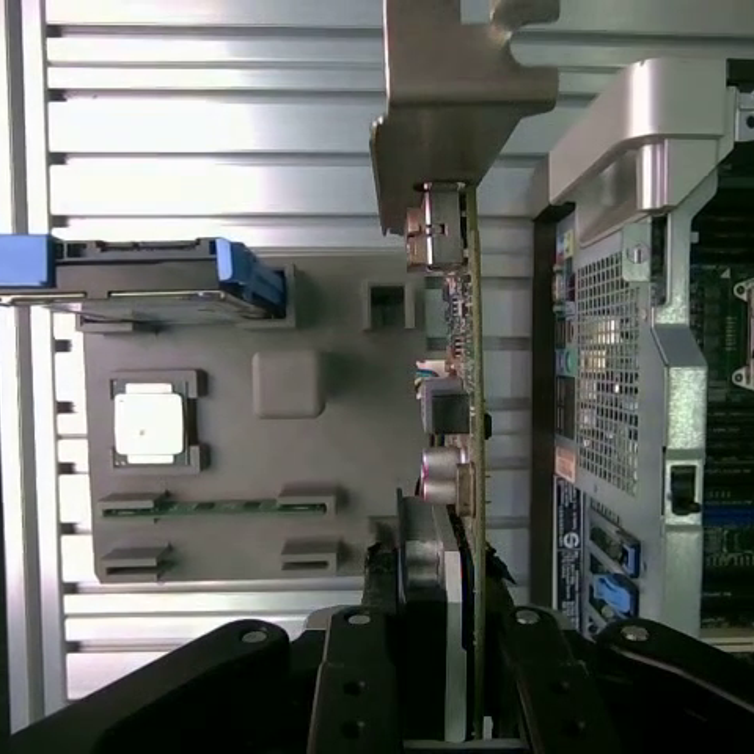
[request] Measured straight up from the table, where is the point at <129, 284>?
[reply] 15.3 centimeters
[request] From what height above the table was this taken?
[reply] 39.7 centimeters
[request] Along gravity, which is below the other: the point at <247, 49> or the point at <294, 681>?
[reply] the point at <247, 49>
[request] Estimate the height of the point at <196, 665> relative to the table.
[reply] 30.9 centimeters
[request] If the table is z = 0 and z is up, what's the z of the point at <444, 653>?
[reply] 28.4 centimeters
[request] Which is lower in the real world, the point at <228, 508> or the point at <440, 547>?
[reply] the point at <228, 508>
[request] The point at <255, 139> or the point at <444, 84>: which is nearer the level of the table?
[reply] the point at <255, 139>
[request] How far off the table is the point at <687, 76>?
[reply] 15.8 centimeters
